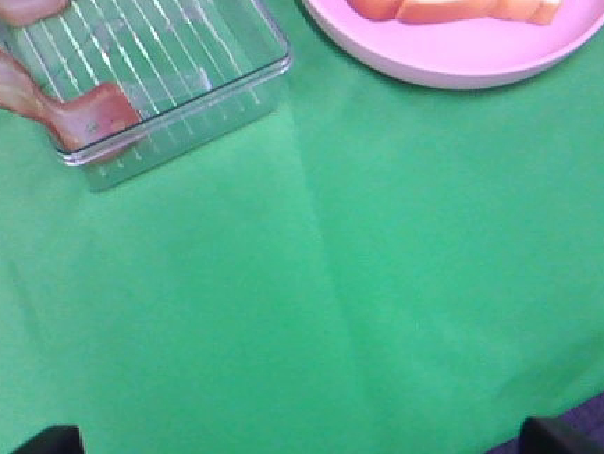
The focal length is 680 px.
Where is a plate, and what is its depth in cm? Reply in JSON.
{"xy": [479, 52], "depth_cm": 42.1}
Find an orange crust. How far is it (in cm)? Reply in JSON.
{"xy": [418, 13], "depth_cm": 41.7}
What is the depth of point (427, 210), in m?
0.391
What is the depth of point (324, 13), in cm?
39.7
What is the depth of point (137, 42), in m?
0.415
